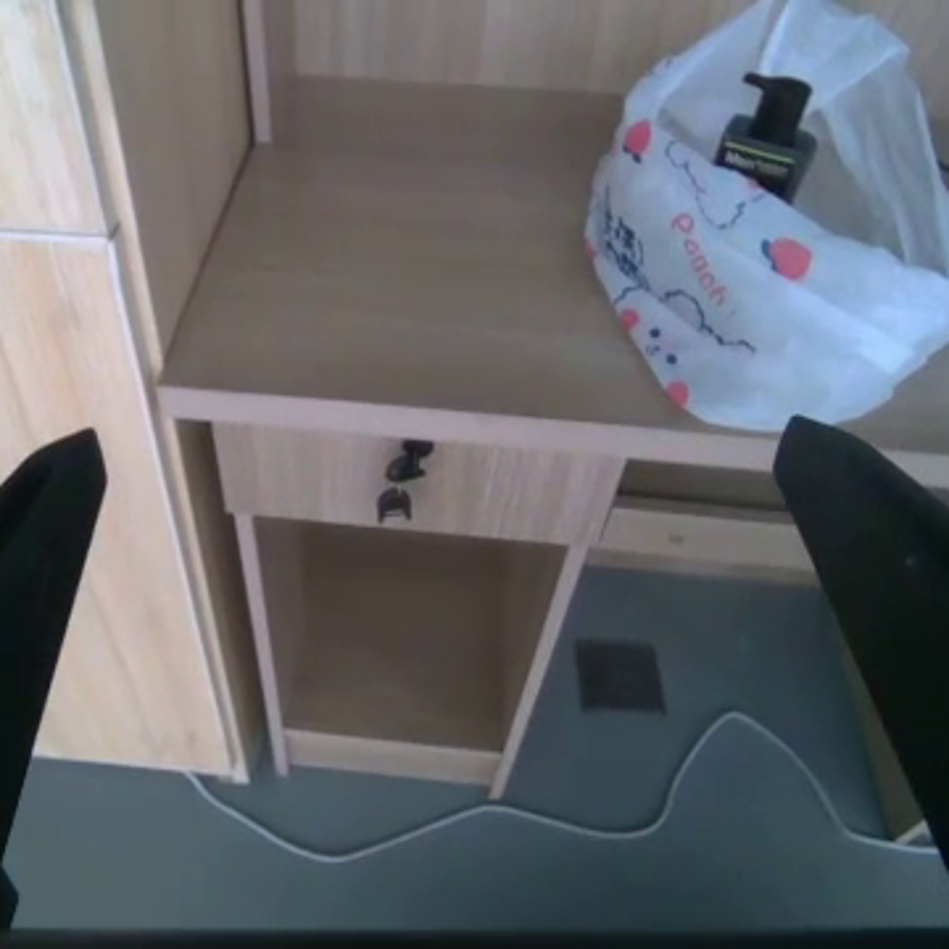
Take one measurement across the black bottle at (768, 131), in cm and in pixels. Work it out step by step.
True size ≈ 5.7 cm
Opposite edges: (734, 119), (816, 149)
Size in pixels = √((816 - 734)² + (149 - 119)²) = 87 px
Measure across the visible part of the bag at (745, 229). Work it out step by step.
True size ≈ 22.7 cm
Opposite edges: (598, 278), (936, 167)
Size in pixels = √((936 - 598)² + (278 - 167)²) = 356 px
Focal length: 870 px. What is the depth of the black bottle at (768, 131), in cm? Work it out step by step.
Depth = focal length × true size / size in pixels = 870 × 5.7 / 87 = 57.0 cm
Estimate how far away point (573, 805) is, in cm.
100.1
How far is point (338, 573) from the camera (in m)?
1.060
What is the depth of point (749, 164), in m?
0.576
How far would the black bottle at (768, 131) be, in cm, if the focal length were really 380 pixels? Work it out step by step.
Depth = focal length × true size / size in pixels = 380 × 5.7 / 87 = 24.9 cm
